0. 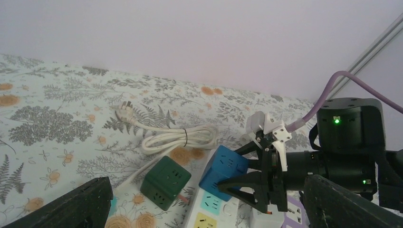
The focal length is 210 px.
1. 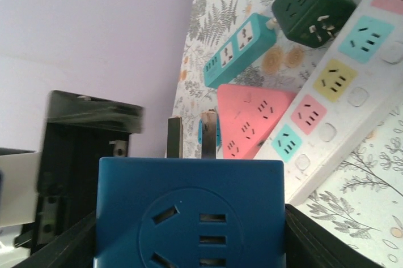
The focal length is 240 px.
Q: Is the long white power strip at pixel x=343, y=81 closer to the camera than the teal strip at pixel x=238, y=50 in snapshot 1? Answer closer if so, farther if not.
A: closer
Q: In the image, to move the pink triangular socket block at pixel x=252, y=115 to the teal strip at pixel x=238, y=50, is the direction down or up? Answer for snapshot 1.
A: up
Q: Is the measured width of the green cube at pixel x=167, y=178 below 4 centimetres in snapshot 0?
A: no
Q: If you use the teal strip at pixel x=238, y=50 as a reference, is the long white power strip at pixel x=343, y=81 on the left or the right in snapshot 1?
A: right
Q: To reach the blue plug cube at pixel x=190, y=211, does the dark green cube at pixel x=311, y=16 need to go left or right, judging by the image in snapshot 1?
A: left
